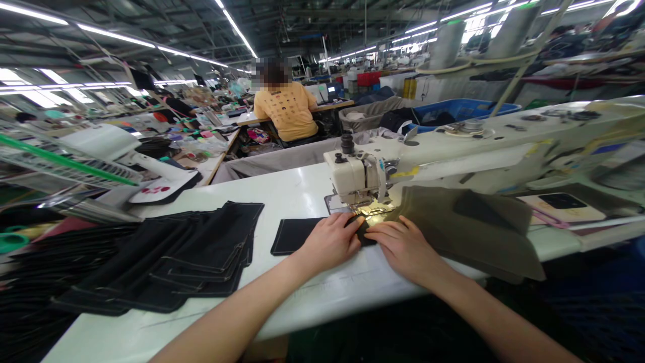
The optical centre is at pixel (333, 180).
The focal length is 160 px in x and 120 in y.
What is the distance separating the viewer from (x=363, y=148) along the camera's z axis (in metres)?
0.245

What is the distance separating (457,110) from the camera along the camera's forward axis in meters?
1.268

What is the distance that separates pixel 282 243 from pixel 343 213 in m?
0.174

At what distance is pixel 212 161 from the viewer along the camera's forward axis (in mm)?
899

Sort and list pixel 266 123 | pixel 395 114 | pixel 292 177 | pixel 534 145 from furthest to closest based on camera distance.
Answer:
pixel 266 123, pixel 395 114, pixel 292 177, pixel 534 145

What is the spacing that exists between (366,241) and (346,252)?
0.201 ft

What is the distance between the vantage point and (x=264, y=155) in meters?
0.898

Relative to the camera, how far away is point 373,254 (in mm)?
296

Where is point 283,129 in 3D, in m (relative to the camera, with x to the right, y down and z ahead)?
(-0.437, -0.592, 1.367)

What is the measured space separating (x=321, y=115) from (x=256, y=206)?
1.676m

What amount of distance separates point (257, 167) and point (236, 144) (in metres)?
0.674

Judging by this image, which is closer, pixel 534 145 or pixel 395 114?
pixel 534 145

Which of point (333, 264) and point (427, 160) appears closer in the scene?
point (427, 160)

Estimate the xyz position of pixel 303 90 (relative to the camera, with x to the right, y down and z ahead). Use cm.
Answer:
(-24.3, -96.2, 125.8)

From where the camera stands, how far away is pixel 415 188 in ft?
1.390

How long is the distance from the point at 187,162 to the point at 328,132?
4.682ft

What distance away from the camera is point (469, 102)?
1181 mm

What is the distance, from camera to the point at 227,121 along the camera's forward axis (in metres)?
1.915

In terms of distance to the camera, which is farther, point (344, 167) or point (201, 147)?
point (201, 147)

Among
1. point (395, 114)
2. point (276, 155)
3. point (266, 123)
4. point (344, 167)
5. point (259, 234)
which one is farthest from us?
point (266, 123)

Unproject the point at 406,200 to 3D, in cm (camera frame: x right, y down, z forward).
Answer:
(18.1, 6.4, 39.2)

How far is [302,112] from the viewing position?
50.39 inches

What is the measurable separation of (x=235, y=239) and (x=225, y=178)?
0.599 meters
